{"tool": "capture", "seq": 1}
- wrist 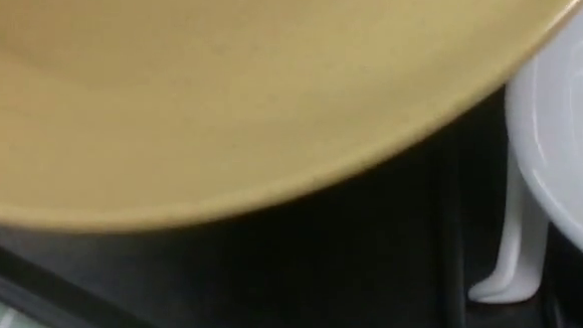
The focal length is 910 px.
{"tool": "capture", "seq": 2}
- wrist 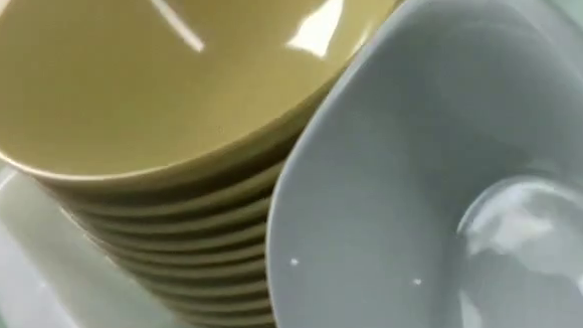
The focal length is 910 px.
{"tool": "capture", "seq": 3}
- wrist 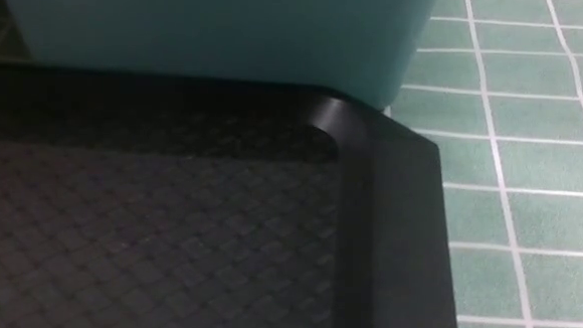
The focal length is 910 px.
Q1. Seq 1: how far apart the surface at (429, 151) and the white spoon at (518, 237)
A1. My estimate is 1.3 in.

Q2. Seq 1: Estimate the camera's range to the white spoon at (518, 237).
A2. Around 8.3 in.

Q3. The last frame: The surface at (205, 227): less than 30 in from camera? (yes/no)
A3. yes

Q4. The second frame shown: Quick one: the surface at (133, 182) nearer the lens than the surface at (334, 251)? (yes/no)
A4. no

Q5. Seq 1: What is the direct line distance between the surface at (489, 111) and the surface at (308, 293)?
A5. Around 2.5 in, point to point.

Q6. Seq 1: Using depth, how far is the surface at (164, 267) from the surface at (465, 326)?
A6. About 3.1 in, straight-line.

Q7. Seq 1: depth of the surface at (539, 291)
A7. About 8.3 in.

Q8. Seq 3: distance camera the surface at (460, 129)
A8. It's about 16.1 in away.

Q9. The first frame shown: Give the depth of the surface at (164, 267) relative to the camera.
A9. It's 9.3 in away.

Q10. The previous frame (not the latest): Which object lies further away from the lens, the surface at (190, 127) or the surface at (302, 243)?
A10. The surface at (190, 127).

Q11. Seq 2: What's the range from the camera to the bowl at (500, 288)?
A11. I'd say 7.1 in.

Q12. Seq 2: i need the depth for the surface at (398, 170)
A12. Estimated at 7.4 in.

